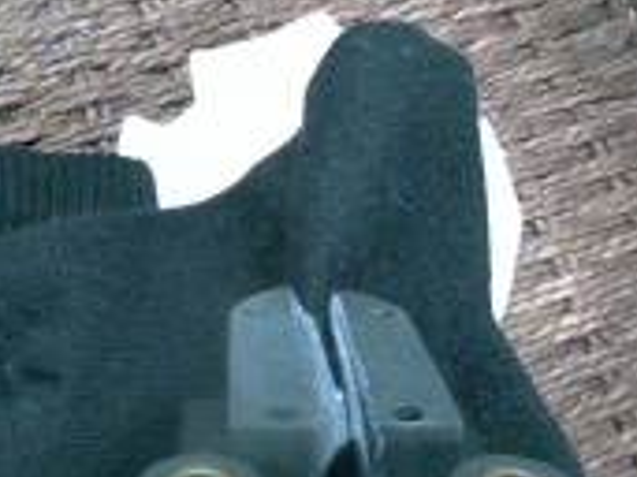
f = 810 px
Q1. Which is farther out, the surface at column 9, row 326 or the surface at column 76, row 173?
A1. the surface at column 76, row 173

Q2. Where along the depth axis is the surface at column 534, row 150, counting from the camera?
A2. ~24.9 cm

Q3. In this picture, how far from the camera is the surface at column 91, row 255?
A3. ~17.2 cm

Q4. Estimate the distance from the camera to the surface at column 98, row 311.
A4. ~16.7 cm

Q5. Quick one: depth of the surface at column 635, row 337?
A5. ~23.7 cm

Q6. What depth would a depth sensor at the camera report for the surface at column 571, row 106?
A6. ~25.6 cm

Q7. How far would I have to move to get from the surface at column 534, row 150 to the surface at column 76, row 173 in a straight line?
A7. ~13.5 cm

